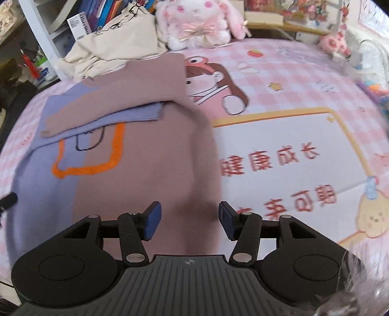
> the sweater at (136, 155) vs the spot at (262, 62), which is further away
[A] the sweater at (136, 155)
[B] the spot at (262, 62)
B
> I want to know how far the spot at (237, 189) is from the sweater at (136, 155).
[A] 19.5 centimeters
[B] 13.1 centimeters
B
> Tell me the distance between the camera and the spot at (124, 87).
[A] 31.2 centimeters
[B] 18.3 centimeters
A
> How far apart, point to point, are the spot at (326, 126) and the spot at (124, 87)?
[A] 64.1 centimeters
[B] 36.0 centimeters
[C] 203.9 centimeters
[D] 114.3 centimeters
B
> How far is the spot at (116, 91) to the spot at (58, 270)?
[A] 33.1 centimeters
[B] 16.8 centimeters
A
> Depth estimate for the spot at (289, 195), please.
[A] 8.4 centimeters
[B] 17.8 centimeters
B
